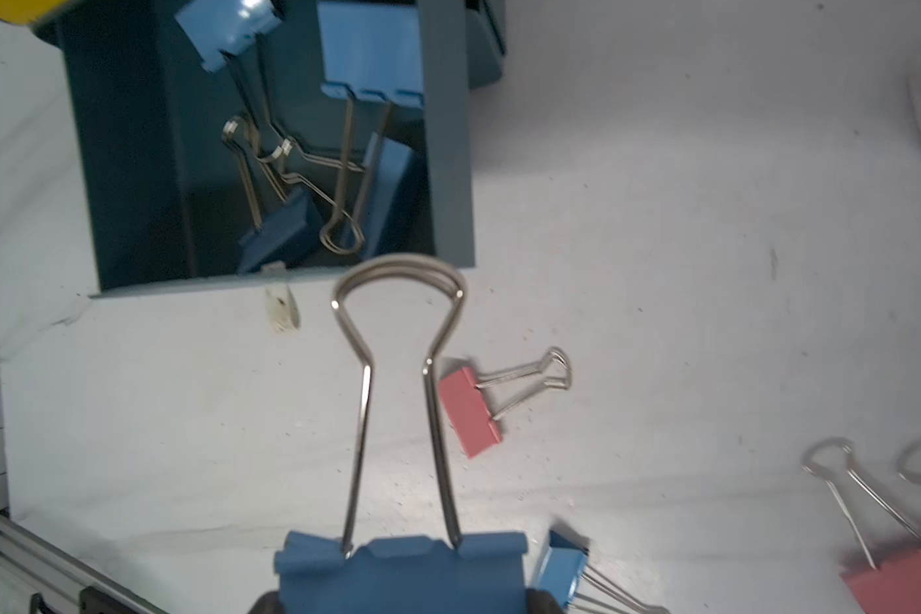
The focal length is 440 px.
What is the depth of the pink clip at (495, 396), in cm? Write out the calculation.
Real size ~ 8.0 cm
Opposite edges: (450, 421), (566, 358)
Size in pixels = sqrt((566 - 450)**2 + (421 - 358)**2) = 132 px
Depth = focal length * real size / size in pixels = 440 * 8.0 / 132 = 26.7 cm
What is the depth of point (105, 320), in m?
0.428
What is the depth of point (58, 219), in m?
0.441
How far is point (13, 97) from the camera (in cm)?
44.6
